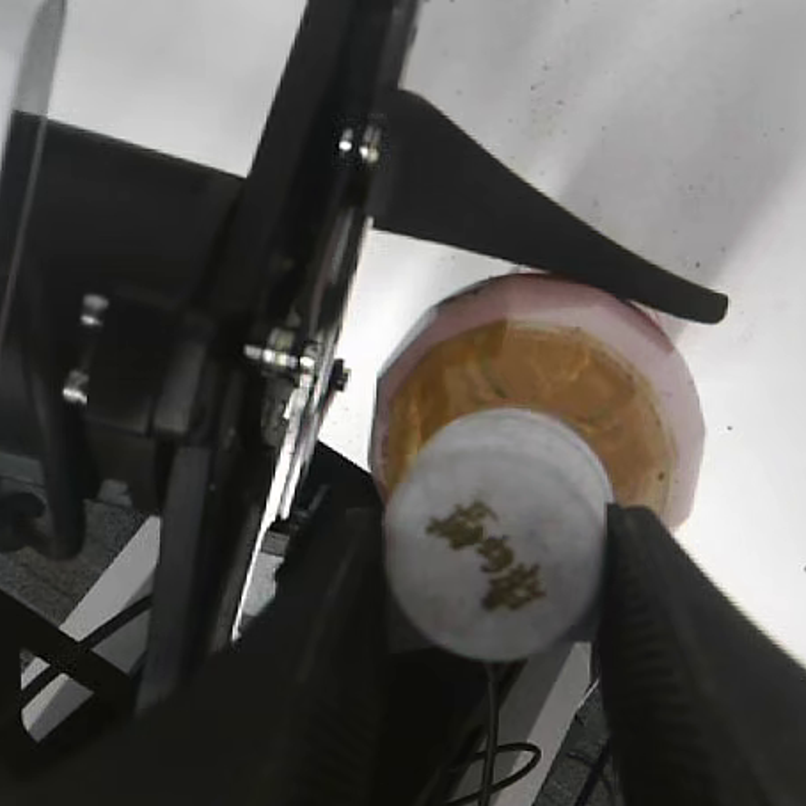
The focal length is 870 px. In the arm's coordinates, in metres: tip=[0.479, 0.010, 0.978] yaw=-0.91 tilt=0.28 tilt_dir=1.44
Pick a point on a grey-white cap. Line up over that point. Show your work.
Grey-white cap: at (496, 513)
Spot straight below the gripper: (498, 575)
Error right in the image ~ 0.001 m
Error up in the image ~ 0.013 m
Image right, in the arm's axes = (cos(yaw), sin(yaw)) = (cos(-0.91), sin(-0.91)) = (0.614, -0.790)
Image up, in the arm's axes = (-sin(yaw), cos(yaw)) = (0.790, 0.614)
Move = error right * image right + error up * image up = 0.001 * (0.614, -0.790) + 0.013 * (0.790, 0.614) = (0.011, 0.007) m
Target = tip + move = (0.479, 0.010) + (0.011, 0.007) = (0.490, 0.017) m
Distance to move = sqrt(0.011**2 + 0.007**2) = 0.013 m
Lined up to begin with (within 0.02 m)? 0.013 < 0.02, so yes
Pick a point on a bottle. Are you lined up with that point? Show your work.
Bottle: at (496, 395)
Spot straight below the gripper: (498, 575)
Error right in the image ~ -0.005 m
Error up in the image ~ 0.020 m
Image right, in the arm's axes = (cos(yaw), sin(yaw)) = (cos(-0.91), sin(-0.91)) = (0.614, -0.790)
Image up, in the arm's axes = (-sin(yaw), cos(yaw)) = (0.790, 0.614)
Move = error right * image right + error up * image up = -0.005 * (0.614, -0.790) + 0.020 * (0.790, 0.614) = (0.013, 0.016) m
Target = tip + move = (0.479, 0.010) + (0.013, 0.016) = (0.492, 0.026) m
Distance to move = sqrt(0.013**2 + 0.016**2) = 0.021 m
Lined up (within 0.02 m)? 0.021 >= 0.02, so no
